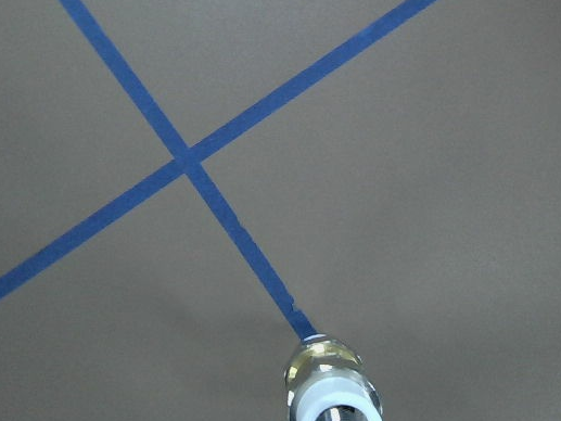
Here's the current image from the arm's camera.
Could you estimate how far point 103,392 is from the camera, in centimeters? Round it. 28 cm
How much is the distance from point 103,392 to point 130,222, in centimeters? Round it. 10 cm
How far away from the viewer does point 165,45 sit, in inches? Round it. 11 in
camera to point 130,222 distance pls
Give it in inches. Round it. 11 in
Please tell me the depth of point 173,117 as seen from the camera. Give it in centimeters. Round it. 29 cm
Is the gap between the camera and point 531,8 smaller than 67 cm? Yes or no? yes
